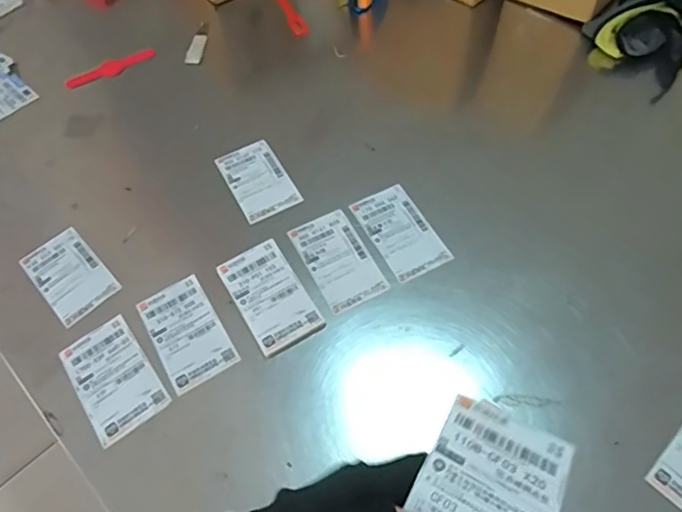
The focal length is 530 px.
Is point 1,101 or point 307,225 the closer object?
point 307,225

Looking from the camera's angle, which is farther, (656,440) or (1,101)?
(1,101)

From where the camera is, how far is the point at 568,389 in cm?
55.8

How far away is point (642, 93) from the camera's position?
30.91 inches

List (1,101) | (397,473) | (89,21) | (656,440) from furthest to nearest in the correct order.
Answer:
(89,21) > (1,101) > (656,440) > (397,473)

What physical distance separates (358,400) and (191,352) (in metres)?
0.19

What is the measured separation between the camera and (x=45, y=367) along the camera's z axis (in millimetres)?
588

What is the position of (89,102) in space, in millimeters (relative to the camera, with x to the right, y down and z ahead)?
(-380, -232, 807)

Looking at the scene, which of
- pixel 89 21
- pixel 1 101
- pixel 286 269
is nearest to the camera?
pixel 286 269

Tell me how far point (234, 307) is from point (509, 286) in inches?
12.61

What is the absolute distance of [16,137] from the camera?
0.79m

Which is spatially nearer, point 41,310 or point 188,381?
point 188,381

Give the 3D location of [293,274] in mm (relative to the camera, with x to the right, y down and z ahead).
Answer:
(-56, 22, 627)

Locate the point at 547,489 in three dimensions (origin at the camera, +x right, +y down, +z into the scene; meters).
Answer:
(0.118, 0.134, 0.305)

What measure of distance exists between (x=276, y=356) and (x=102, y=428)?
7.55 inches

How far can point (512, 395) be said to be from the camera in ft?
1.82

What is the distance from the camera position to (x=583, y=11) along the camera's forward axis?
31.86 inches

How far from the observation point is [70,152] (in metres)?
0.76

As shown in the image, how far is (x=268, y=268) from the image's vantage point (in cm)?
62.9

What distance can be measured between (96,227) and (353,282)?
0.35m

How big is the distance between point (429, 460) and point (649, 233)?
48.6 centimetres

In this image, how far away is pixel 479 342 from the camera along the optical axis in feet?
1.94

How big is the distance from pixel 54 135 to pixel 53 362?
367mm
